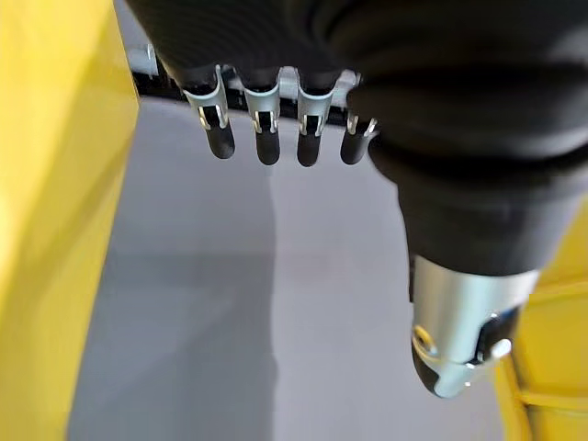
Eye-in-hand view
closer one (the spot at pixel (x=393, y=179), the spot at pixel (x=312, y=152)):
spot at pixel (x=393, y=179)
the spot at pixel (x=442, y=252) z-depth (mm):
64
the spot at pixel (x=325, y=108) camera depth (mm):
139
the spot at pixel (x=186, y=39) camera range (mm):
70
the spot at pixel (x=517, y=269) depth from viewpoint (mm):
61
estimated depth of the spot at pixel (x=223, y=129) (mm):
151
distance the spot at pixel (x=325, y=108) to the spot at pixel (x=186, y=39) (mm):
81
